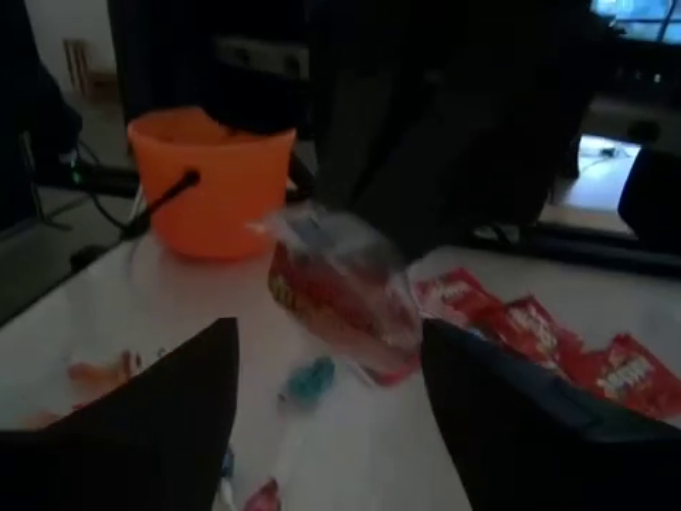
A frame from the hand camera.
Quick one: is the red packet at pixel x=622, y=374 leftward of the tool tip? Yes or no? No
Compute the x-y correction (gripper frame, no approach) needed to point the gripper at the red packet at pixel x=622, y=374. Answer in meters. Right: 0.237 meters, then down: 0.146 meters
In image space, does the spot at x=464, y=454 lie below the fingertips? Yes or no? Yes
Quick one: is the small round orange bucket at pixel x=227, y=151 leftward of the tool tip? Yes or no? Yes
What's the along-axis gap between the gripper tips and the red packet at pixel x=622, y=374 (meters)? Roughly 0.195 meters
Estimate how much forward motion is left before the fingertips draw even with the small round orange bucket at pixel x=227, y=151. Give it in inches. Roughly 13.4 inches
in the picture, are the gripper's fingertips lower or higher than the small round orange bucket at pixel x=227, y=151 Lower
